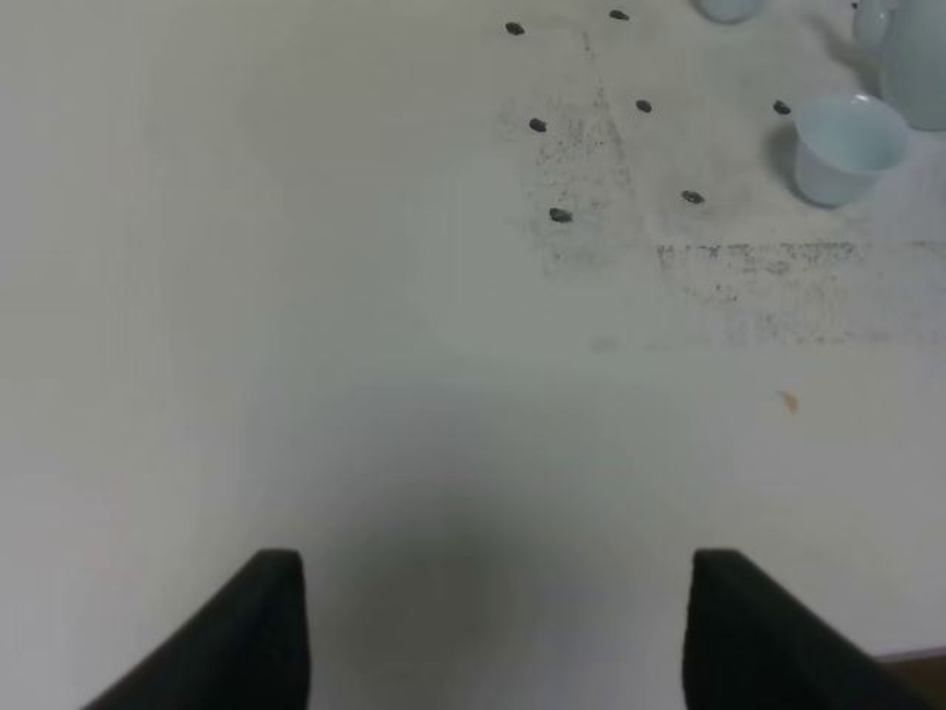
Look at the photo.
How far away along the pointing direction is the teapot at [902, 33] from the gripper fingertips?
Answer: 386 millimeters
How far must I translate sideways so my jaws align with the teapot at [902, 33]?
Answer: 214 millimeters to the right
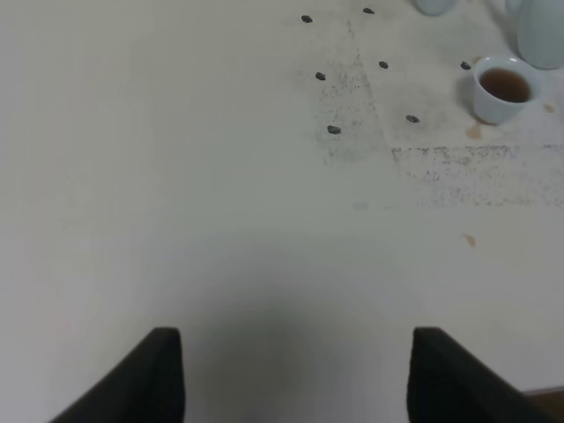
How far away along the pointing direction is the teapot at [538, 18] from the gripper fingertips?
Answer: 385 millimeters
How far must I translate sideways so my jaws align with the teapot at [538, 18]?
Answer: 213 millimeters to the right
